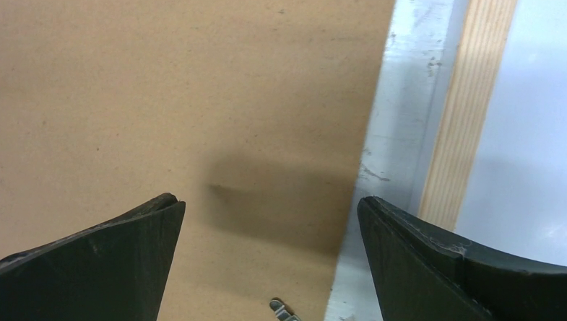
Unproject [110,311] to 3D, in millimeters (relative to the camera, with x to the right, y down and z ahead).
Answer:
(-48, 42, 85)

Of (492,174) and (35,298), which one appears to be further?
(492,174)

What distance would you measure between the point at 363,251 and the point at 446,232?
0.07m

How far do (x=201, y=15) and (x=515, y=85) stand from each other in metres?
0.14

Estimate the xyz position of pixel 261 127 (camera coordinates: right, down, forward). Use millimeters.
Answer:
(-11, -17, 157)

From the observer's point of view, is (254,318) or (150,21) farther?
(254,318)

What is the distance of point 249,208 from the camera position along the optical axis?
16.8 centimetres

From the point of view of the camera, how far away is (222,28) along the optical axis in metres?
0.15

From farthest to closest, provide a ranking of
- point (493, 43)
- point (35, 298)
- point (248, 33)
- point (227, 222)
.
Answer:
point (227, 222), point (248, 33), point (493, 43), point (35, 298)

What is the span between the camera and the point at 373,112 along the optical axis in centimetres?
14.3

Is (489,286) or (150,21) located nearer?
(489,286)

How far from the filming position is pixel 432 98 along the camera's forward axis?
0.14 metres

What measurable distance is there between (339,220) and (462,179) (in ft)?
0.19

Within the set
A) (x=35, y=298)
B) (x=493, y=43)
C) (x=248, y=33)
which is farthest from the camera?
(x=248, y=33)

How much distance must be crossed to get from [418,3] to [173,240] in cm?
14.5

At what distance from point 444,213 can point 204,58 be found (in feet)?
0.45

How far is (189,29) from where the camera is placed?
155 mm

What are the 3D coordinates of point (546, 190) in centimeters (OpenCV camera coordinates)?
(10.9, 1.2, 13.2)

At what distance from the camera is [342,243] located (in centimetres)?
15.9

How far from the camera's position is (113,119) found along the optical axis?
0.18 metres

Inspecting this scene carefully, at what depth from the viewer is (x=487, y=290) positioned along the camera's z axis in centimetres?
6.2

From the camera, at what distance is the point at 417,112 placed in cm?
13.8
